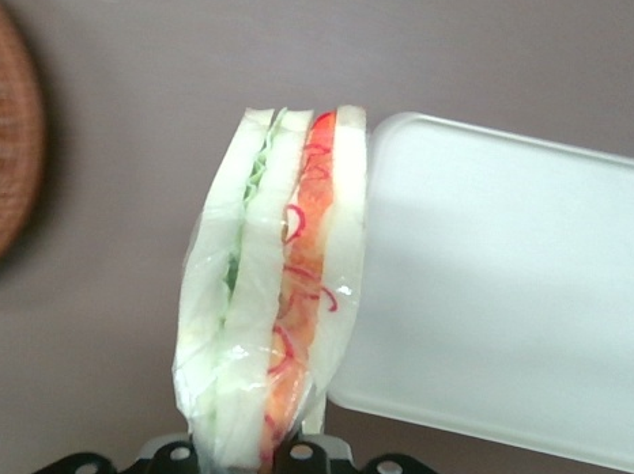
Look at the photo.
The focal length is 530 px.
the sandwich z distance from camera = 146 mm
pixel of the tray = (x=538, y=291)
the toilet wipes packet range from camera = not in view
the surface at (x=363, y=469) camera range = 110 mm
